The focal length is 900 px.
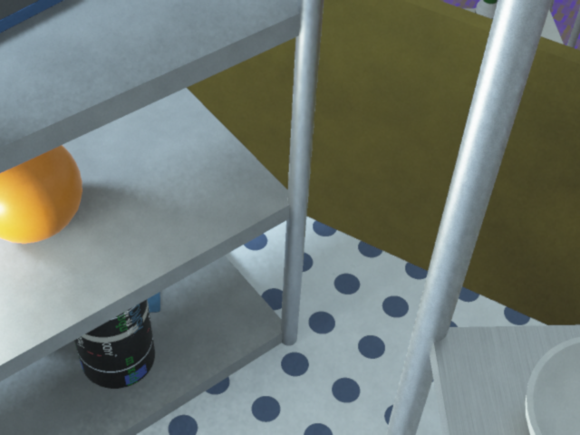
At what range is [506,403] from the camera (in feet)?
1.48

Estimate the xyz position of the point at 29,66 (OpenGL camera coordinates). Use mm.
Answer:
(-149, 87, -518)

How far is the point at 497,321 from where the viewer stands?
2.875ft

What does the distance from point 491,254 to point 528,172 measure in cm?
15.4

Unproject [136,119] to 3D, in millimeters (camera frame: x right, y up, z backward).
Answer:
(-128, 82, -753)

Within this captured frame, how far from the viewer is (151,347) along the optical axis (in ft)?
2.59

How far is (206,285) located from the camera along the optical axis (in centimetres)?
86.9

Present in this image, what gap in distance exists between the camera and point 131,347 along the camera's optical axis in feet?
2.46

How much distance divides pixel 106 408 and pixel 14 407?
0.08 metres

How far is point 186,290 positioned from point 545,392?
1.572 feet

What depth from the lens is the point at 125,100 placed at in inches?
20.17

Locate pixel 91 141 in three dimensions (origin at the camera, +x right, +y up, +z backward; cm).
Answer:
(-16.1, 6.1, -73.4)

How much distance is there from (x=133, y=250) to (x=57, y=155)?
89 mm

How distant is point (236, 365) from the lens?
823mm

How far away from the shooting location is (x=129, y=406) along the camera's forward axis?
30.87 inches

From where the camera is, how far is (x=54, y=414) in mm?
777

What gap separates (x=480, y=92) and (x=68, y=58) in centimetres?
27.2
